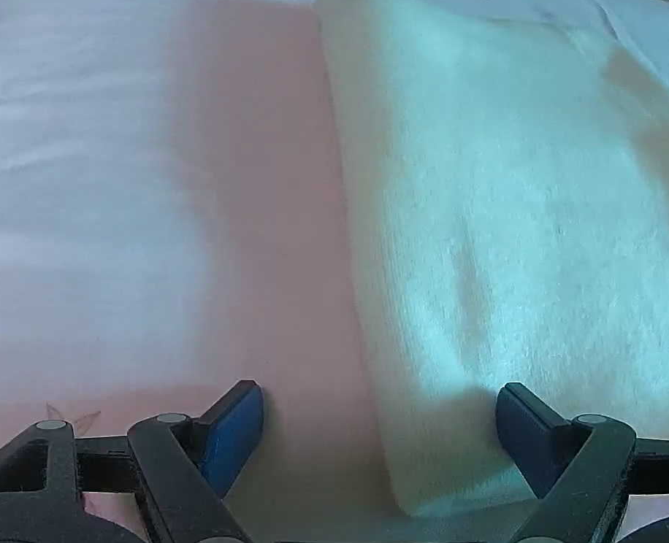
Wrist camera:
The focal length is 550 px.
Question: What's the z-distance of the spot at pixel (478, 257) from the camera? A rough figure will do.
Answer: 19 centimeters

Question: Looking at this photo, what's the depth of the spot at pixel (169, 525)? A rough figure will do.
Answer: 7 centimeters

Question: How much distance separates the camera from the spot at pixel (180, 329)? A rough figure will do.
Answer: 17 centimeters

